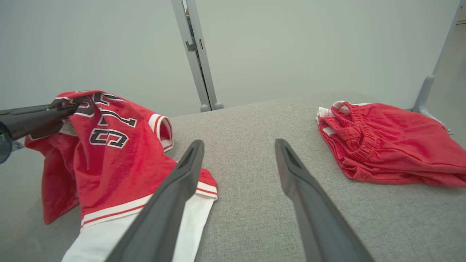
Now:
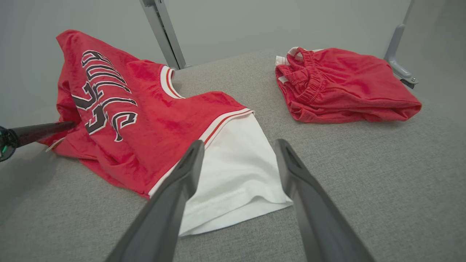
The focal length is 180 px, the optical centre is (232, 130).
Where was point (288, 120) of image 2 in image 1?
[339, 176]
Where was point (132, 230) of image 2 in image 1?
on the gripper
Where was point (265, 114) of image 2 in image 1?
[313, 167]
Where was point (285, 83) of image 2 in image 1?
[332, 135]
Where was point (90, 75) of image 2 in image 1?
moved
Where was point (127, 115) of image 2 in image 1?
moved
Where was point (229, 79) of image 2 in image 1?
[269, 125]
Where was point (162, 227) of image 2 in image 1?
on the gripper
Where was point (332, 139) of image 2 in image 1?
[391, 204]
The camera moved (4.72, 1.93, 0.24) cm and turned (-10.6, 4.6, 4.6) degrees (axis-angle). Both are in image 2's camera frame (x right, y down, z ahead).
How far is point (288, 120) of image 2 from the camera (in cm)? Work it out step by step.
Match in image 1: (339, 176)
Lens distortion: small
With the camera's turn undone = (339, 176) rotated by (10.6, -4.6, -4.6) degrees = (320, 133)
Shift in x = 320 - 288 = 32 px
Pixels from centre = 320 - 232 = 88 px
Depth = (focal length * move right - pixels from centre * move ahead) / shift = (180 * 4.72 - 88 * 0.24) / 32 = (849.6 - 21.12) / 32 = 828.48 / 32 = 25.9 cm
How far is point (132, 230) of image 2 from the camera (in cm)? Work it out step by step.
Match in image 1: it moves with the camera, so can't triangulate
Depth: about 5.8 cm
